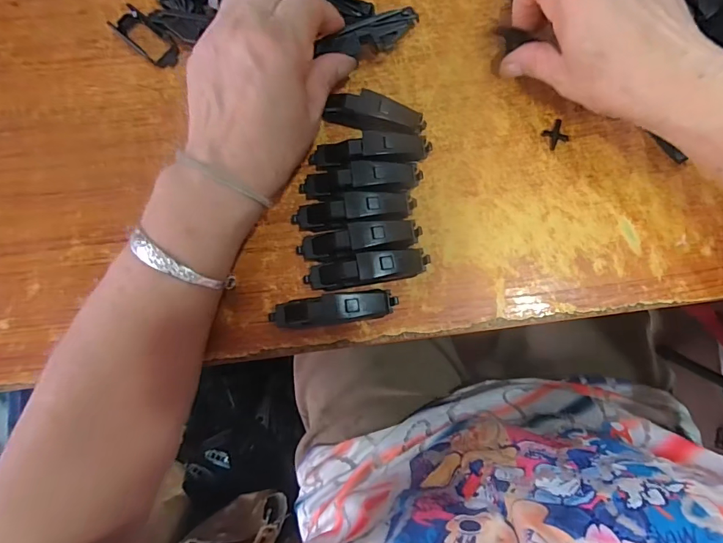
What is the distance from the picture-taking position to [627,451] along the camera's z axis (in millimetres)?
256

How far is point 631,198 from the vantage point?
28.4cm

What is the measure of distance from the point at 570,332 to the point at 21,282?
1.489 feet

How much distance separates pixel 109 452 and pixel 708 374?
84.5cm

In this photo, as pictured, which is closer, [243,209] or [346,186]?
[243,209]

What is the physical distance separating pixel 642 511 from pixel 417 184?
22.2cm

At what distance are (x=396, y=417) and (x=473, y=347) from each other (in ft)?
0.57

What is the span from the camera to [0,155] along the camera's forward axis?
340 mm

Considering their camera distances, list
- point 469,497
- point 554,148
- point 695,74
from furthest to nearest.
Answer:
point 554,148
point 469,497
point 695,74

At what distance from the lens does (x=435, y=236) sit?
0.30 m

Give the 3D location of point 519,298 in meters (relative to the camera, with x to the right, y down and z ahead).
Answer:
(0.109, 0.018, 0.284)

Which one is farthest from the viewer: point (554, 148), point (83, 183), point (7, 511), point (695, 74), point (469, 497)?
point (83, 183)

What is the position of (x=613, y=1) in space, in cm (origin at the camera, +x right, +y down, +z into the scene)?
(13.2, -14.1, 20.7)

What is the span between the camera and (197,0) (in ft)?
1.02

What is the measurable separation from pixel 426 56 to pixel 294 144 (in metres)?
0.13

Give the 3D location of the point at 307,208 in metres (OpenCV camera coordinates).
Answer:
(-0.034, -0.043, 0.298)

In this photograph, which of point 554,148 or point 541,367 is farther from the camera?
point 541,367

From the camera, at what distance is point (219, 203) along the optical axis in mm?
252

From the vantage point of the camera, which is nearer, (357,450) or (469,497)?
(469,497)

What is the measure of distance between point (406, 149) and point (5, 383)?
301 mm

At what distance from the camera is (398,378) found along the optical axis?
1.352 ft

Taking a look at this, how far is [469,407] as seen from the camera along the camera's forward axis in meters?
0.40

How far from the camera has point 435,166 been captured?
30.2 centimetres
